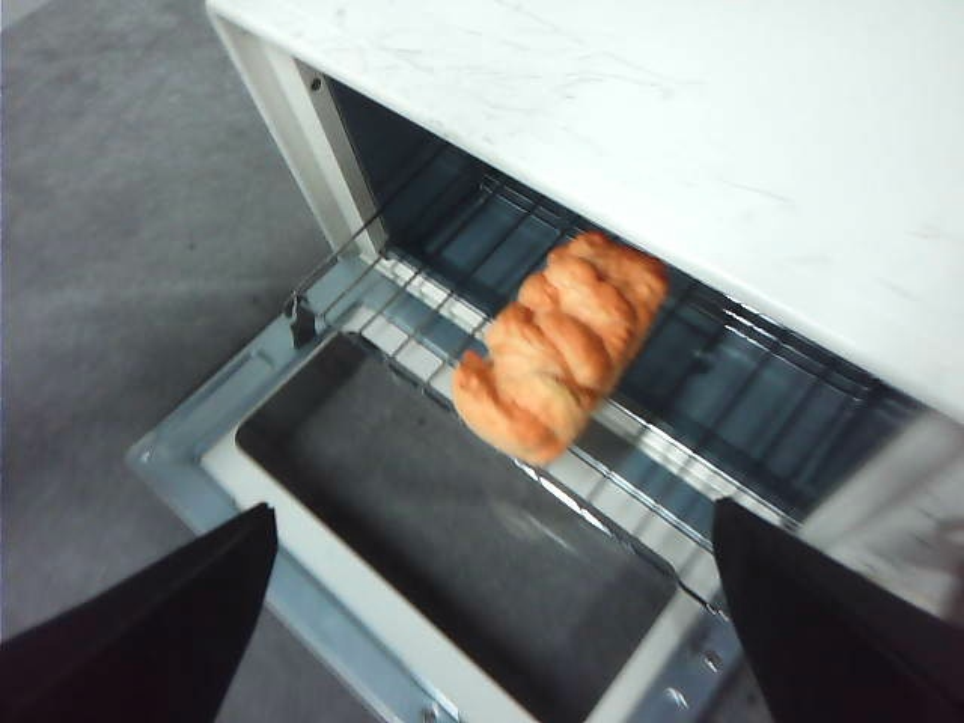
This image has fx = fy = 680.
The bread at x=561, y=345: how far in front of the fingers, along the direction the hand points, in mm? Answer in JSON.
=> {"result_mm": 144}
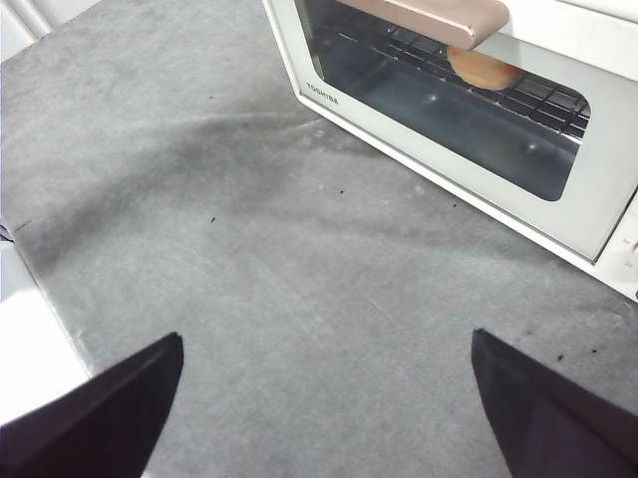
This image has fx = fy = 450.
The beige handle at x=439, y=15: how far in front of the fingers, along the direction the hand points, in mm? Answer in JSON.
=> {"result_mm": 118}
